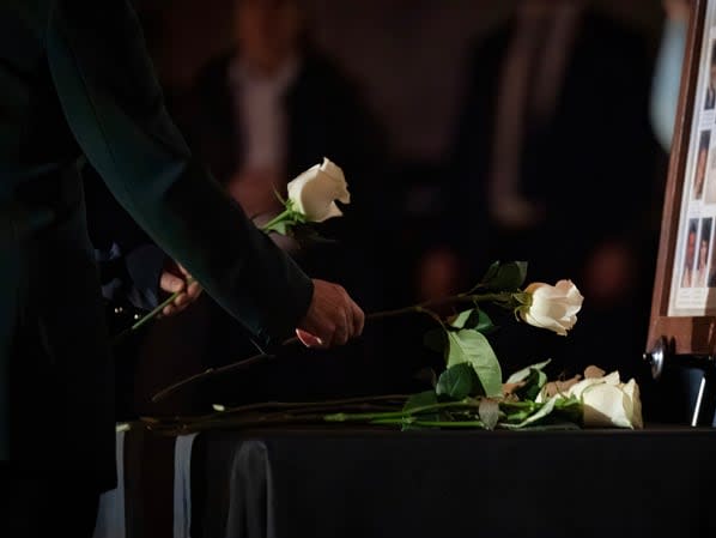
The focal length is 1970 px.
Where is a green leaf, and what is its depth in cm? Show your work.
Position in the image: (551, 407)
Endpoints: (503, 425), (581, 403)
Apparent span = sqrt((581 - 503)^2 + (425 - 403)^2) = 81 px
Real span ≈ 7.8 cm
Depth = focal length * real span / apparent span = 1970 * 7.8 / 81 = 189.7 cm
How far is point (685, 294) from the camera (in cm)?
225.9
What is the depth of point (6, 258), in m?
1.60
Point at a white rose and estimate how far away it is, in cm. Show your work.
Position in the image: (607, 400)
Endpoints: (575, 384), (642, 418)
Apparent span = sqrt((642 - 575)^2 + (418 - 384)^2) = 75 px
Real span ≈ 7.3 cm
Depth = focal length * real span / apparent span = 1970 * 7.3 / 75 = 191.7 cm
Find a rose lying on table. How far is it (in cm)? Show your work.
Position in the image: (522, 387)
Endpoints: (328, 416), (635, 382)
Apparent span = sqrt((635 - 328)^2 + (416 - 382)^2) = 309 px
Real span ≈ 29.8 cm
Depth = focal length * real span / apparent span = 1970 * 29.8 / 309 = 190.0 cm
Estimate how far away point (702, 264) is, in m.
2.24
